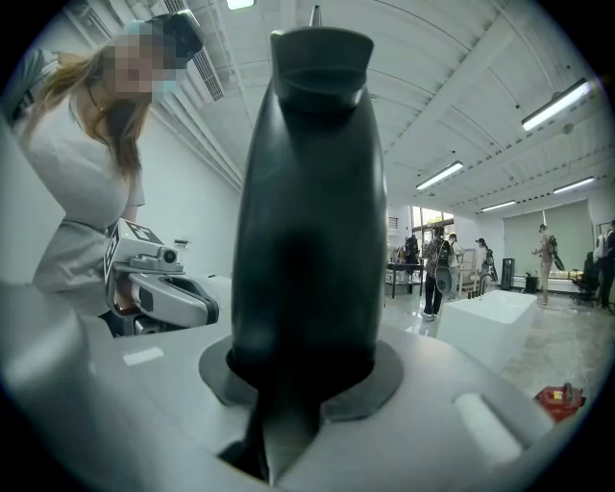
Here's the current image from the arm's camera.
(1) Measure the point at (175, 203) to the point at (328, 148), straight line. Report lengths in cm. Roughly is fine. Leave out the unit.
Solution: 248
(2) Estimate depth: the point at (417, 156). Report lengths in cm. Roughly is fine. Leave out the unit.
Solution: 186
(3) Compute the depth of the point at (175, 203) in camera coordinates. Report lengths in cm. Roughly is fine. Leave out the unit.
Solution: 162
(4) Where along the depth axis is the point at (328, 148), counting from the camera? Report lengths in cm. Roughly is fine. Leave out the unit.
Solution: 6
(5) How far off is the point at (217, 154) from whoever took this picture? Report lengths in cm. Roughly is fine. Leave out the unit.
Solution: 189
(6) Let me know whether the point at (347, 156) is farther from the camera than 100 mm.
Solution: No
